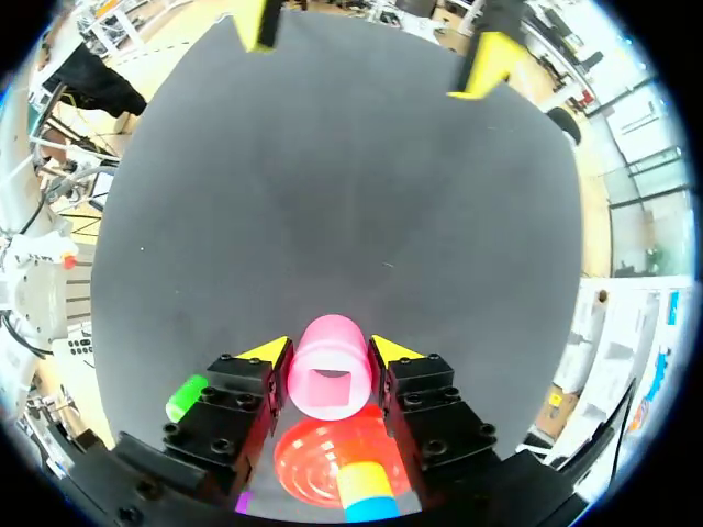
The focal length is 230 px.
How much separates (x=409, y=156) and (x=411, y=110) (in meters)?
0.06

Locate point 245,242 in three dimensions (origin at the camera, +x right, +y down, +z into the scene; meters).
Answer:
(-0.072, -0.011, 0.170)

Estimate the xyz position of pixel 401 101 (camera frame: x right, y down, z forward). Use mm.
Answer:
(62, -152, 184)

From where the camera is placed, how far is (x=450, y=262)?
0.18m

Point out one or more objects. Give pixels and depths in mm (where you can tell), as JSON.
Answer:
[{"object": "dark tabletop", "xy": [352, 198], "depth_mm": 177}, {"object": "pink cylinder", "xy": [331, 368]}, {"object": "green cylinder", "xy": [188, 399], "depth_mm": 127}]

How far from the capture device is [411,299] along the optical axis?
0.18 metres

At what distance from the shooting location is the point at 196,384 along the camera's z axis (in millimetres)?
149

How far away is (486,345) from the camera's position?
0.18m

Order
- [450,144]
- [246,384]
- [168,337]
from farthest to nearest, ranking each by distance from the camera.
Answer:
1. [450,144]
2. [168,337]
3. [246,384]

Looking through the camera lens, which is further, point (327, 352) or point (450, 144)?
point (450, 144)

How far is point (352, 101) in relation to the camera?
181 mm

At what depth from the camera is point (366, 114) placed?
0.594ft

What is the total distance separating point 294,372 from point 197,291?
130mm

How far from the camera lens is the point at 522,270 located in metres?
0.19

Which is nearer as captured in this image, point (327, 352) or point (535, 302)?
point (327, 352)

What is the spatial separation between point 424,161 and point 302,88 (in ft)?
0.44

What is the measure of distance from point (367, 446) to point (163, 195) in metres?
0.29

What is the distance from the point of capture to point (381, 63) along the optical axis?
18.6 cm
